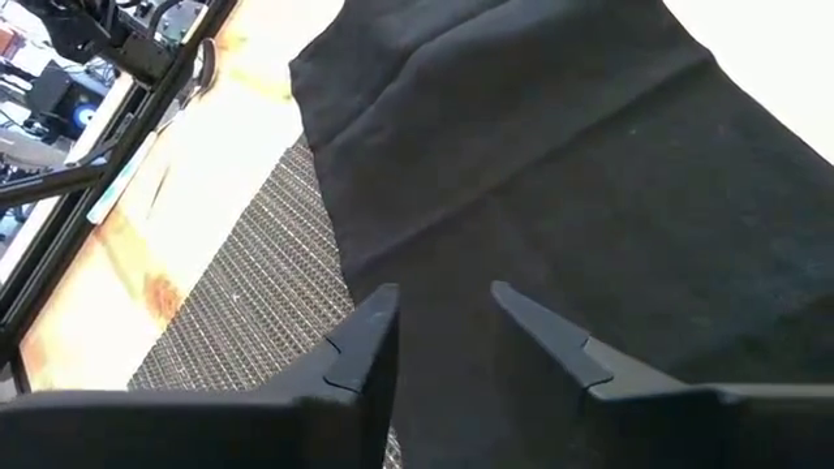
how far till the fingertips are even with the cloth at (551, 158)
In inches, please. Looks like 5.5 inches.
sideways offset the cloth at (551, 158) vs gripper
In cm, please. About 6.6 centimeters right.
